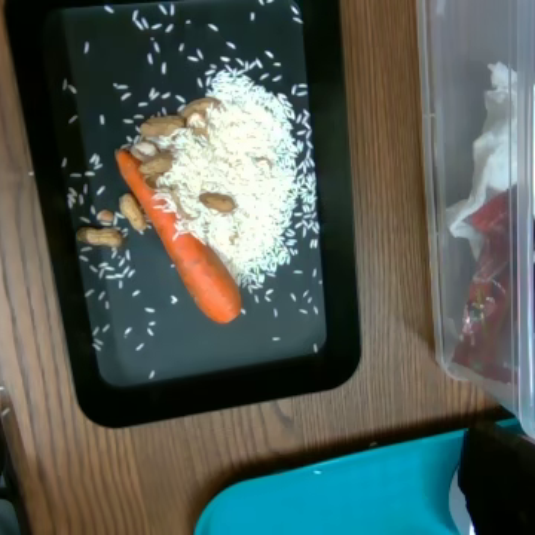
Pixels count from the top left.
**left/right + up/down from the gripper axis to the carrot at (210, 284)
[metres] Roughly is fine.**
In the end effector's frame, pointing the fingers straight at the carrot at (210, 284) calls for a shift of 0.01 m to the left and 0.07 m down.

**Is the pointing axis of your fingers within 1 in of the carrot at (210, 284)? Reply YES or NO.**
NO

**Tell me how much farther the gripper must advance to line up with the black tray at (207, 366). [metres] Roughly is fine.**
Estimated 0.21 m.

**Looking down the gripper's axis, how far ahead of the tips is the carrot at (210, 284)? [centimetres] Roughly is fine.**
21 cm in the pointing direction.

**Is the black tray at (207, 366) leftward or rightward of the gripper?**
Left, that's it.

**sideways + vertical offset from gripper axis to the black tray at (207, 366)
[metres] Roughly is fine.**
You'd move 0.02 m to the left and 0.14 m down.

